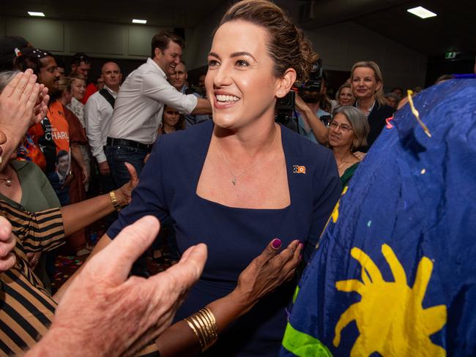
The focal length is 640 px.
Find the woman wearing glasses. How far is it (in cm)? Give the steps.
Location: (347, 139)
Edges: (344, 185), (349, 106)
Apparent span = √((349 − 344)² + (185 − 106)²) = 79 px
Real span ≈ 44.8 cm
Depth = focal length × real span / apparent span = 640 × 44.8 / 79 = 362.9 cm
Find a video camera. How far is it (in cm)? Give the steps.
Location: (291, 96)
Edges: (279, 122), (321, 60)
Apparent span = √((321 − 279)² + (122 − 60)²) = 75 px
Real span ≈ 38.5 cm
Depth = focal length × real span / apparent span = 640 × 38.5 / 75 = 328.5 cm
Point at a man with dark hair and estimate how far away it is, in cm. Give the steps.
Location: (147, 110)
Edges: (134, 273), (169, 31)
Apparent span = √((169 − 134)² + (273 − 31)²) = 245 px
Real span ≈ 153.2 cm
Depth = focal length × real span / apparent span = 640 × 153.2 / 245 = 400.2 cm
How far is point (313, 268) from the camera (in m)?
1.73
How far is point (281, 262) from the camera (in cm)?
212.8
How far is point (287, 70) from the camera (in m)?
2.32
